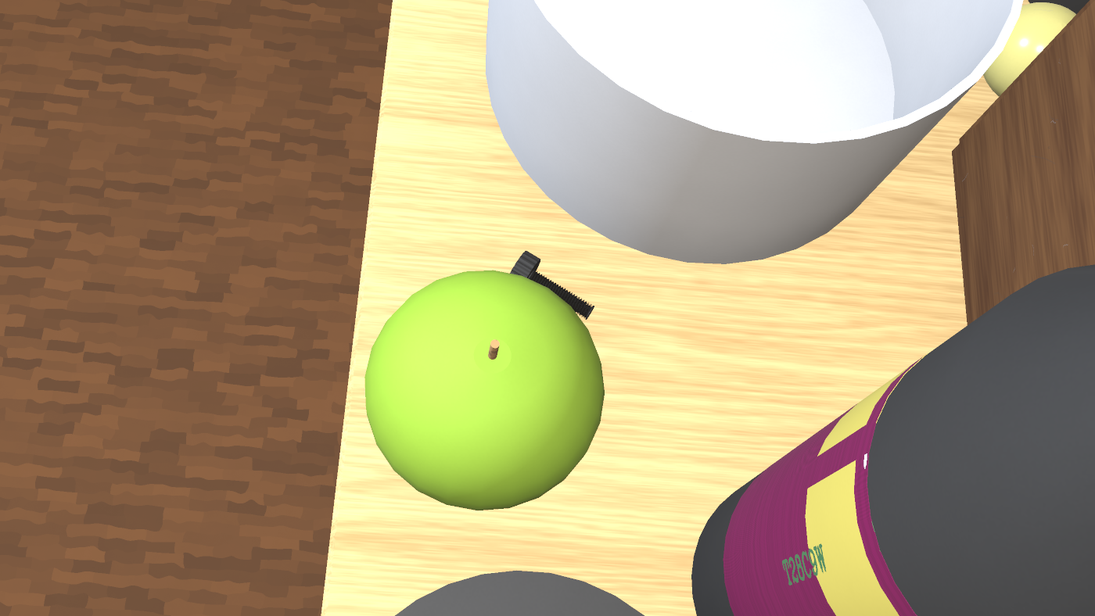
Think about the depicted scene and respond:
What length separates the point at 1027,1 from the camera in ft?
1.52

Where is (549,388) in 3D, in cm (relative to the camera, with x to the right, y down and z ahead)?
(0.1, 2.3, 31.1)

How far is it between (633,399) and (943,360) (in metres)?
0.18

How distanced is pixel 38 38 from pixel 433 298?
1003 millimetres

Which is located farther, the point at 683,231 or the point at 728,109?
the point at 728,109

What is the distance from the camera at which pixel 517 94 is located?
373 mm

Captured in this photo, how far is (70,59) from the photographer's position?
114.3cm

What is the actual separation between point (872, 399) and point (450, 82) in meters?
0.23

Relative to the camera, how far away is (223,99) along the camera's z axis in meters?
1.15

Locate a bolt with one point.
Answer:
[529, 270]

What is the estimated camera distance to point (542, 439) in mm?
311

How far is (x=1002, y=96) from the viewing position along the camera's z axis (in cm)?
40.2

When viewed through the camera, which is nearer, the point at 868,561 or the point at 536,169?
the point at 868,561

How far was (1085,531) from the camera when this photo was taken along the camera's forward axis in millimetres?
167

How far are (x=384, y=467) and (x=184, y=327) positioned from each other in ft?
2.48

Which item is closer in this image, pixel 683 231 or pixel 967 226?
pixel 683 231

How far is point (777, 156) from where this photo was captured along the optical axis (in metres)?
0.32

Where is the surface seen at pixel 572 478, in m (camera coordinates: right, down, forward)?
(0.009, 0.057, 0.368)
